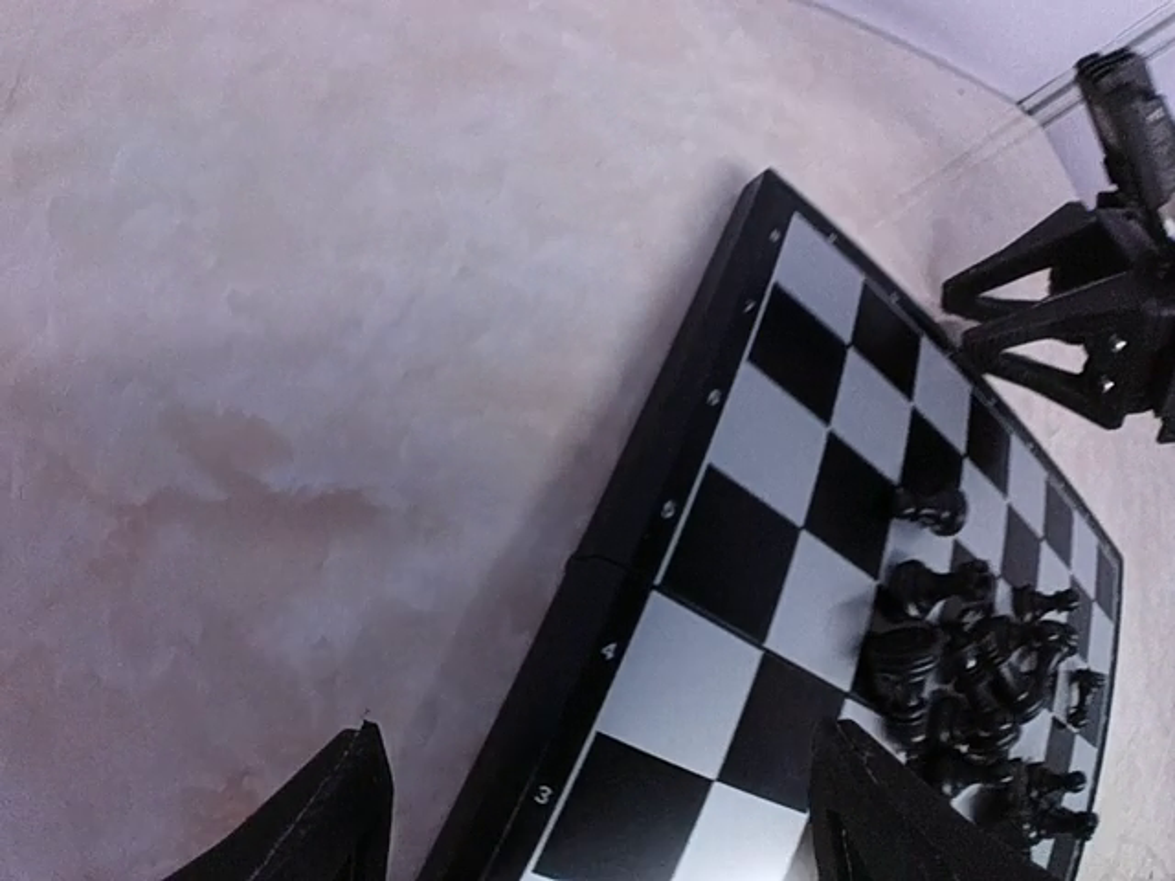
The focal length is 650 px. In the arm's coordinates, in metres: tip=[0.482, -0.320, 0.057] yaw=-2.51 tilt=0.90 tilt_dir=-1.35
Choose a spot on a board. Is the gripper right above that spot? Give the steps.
Board: at (727, 568)
Spot straight below the gripper: (529, 744)
Offset right in the image ≈ 0.049 m
Offset up in the image ≈ 0.038 m
Image right, in the arm's axes = (cos(yaw), sin(yaw)) = (cos(-2.51), sin(-2.51)) = (-0.807, -0.590)
Image up, in the arm's axes = (-sin(yaw), cos(yaw)) = (0.590, -0.807)
Move = offset right · image right + offset up · image up = 0.049 · (-0.807, -0.590) + 0.038 · (0.590, -0.807) = (-0.017, -0.060) m
New position = tip + move = (0.482, -0.320) + (-0.017, -0.060) = (0.465, -0.380) m
Length of the move = √((-0.017)² + (-0.060)²) = 0.062 m
Lined up (within 0.02 m)? 0.062 ≥ 0.02, so no
